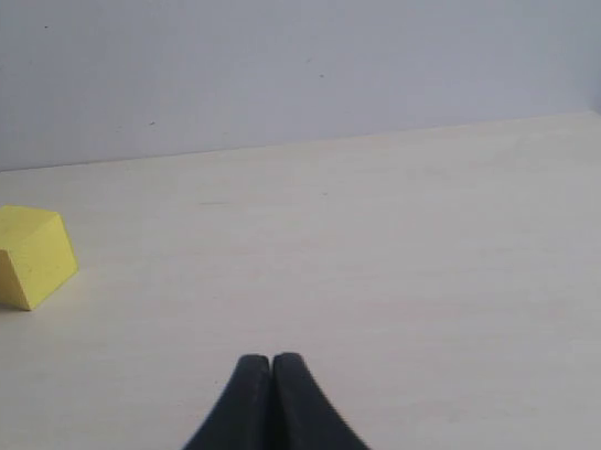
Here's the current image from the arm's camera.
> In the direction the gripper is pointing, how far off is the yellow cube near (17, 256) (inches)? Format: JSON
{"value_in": 11.6}
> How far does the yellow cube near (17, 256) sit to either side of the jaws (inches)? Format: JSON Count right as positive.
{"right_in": -7.4}
